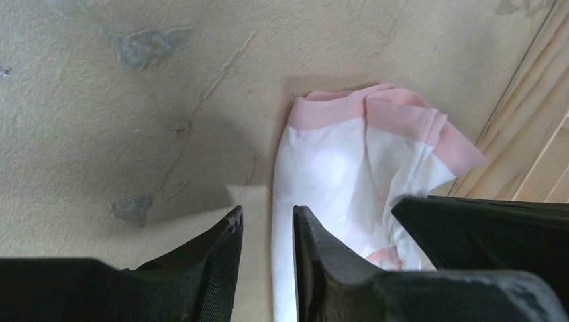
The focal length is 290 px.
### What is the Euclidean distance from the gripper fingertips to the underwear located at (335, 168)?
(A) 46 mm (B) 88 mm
A

